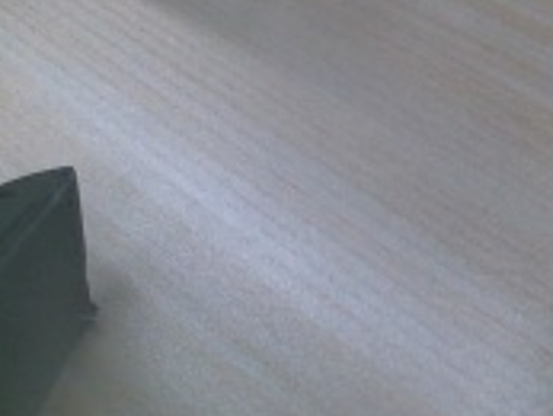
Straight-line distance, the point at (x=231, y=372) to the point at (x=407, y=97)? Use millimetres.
53 millimetres.
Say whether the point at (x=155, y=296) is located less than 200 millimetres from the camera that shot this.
Yes.
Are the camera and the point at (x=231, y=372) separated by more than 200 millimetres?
No.
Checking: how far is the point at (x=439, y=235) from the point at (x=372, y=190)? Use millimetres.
13 millimetres.
